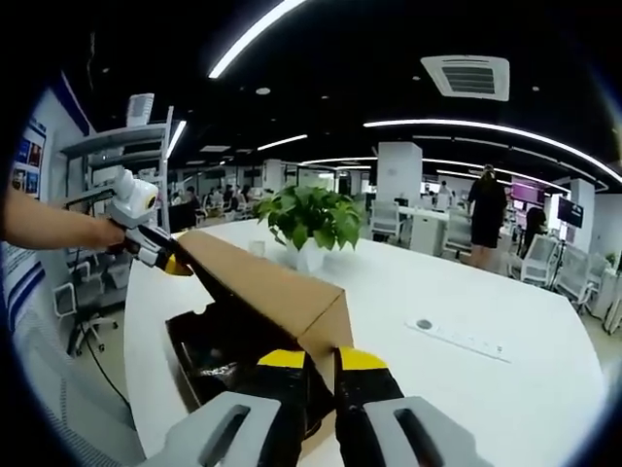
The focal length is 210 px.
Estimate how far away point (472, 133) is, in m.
3.19
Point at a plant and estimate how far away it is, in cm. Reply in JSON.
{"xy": [311, 223], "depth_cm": 64.0}
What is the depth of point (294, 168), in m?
5.54
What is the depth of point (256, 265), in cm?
15.8
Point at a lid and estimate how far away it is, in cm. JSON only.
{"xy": [262, 287], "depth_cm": 13.0}
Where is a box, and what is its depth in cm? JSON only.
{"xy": [185, 355], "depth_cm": 25.2}
